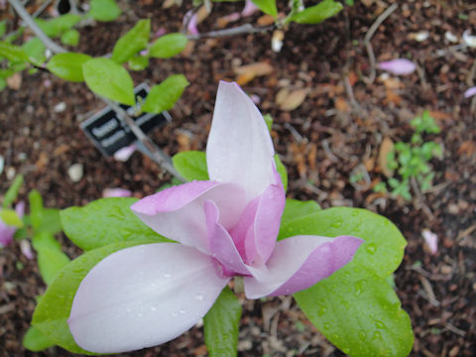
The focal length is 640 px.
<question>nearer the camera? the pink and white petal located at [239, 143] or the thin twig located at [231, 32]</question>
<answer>the pink and white petal</answer>
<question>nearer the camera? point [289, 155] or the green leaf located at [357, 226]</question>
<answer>the green leaf located at [357, 226]</answer>
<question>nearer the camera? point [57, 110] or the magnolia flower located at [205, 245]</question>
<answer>the magnolia flower located at [205, 245]</answer>
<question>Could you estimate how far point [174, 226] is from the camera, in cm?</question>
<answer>29.8cm</answer>
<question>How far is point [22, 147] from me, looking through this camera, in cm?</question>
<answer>64.7cm</answer>
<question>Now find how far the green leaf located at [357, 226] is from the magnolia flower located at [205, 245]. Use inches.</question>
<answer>3.3in</answer>
